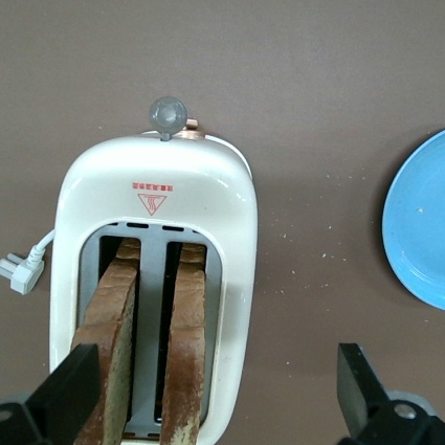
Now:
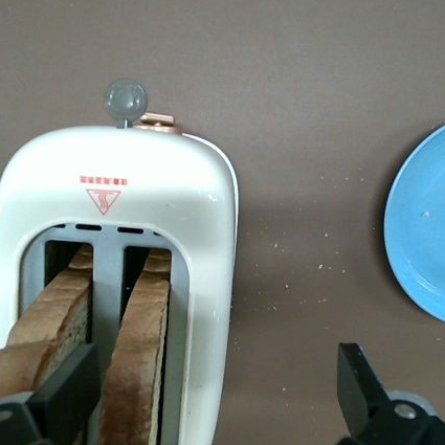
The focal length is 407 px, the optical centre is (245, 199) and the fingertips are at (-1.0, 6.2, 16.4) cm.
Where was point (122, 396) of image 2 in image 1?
[182, 363]
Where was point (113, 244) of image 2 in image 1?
[158, 239]
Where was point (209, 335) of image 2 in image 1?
[237, 317]
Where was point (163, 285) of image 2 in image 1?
[200, 274]
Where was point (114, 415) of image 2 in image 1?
[177, 378]
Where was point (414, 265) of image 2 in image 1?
[407, 256]
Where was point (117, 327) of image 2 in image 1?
[164, 309]
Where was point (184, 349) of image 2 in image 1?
[216, 327]
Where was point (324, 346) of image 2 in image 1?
[324, 326]
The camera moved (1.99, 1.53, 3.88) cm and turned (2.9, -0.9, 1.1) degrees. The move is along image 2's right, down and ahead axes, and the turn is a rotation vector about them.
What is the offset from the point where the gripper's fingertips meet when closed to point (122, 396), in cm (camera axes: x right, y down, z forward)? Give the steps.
Match in image 1: (182, 363)
Lens distortion: small
Corrected for the turn = (182, 363) rotated by (-2.9, 0.9, -1.1) degrees = (191, 388)
Disparity in x = 191 - 122 = 69 px
Pixels from centre = 191 - 245 = -54 px
Depth = (focal length * move right - pixels from centre * move ahead) / disparity = (407 * 1.99 - (-54) * 3.88) / 69 = (809.93 - (-209.52)) / 69 = 1019.45 / 69 = 14.8 cm
Right of the camera = (x - centre x) * depth / focal length = (122 - 245) * 14.8 / 407 = -4.5 cm
Down from the camera = (y - centre y) * depth / focal length = (396 - 199) * 14.8 / 407 = 7.2 cm
From the fingertips = (right, down, depth) - fingertips = (-4.5, 7.2, 14.8) - (-1.0, 6.2, 16.4) = (-3.5, 1.0, -1.6) cm
Between the fingers? maybe
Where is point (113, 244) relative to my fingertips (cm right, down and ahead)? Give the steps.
Match in image 1: (158, 239)
Lens distortion: small
Corrected for the turn = (158, 239) rotated by (-2.9, 0.9, -1.1) degrees = (165, 261)
Disparity in x = 165 - 113 = 52 px
Pixels from centre = 165 - 245 = -80 px
Depth = (focal length * move right - pixels from centre * move ahead) / disparity = (407 * 1.99 - (-80) * 3.88) / 52 = (809.93 - (-310.4)) / 52 = 1120.33 / 52 = 21.5 cm
Right of the camera = (x - centre x) * depth / focal length = (113 - 245) * 21.5 / 407 = -7.0 cm
Down from the camera = (y - centre y) * depth / focal length = (244 - 199) * 21.5 / 407 = 2.4 cm
From the fingertips = (right, down, depth) - fingertips = (-7.0, 2.4, 21.5) - (-1.0, 6.2, 16.4) = (-6.0, -3.8, 5.1) cm
Between the fingers? no
